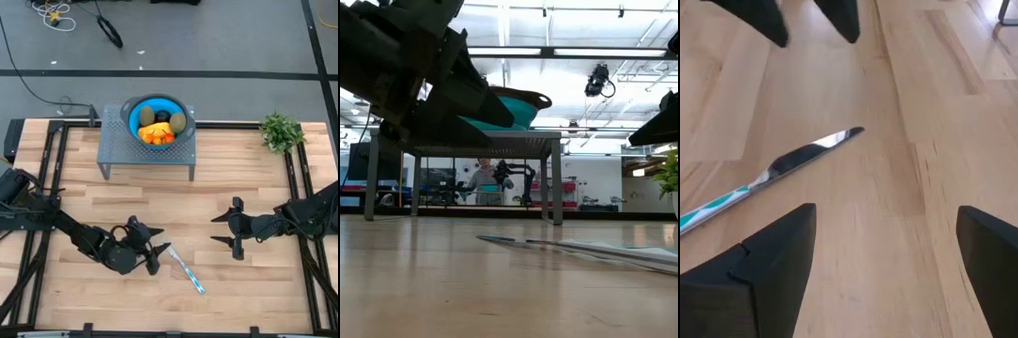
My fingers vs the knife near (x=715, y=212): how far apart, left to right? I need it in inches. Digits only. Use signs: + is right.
-4.5
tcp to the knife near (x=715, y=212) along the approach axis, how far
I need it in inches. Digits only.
4.1
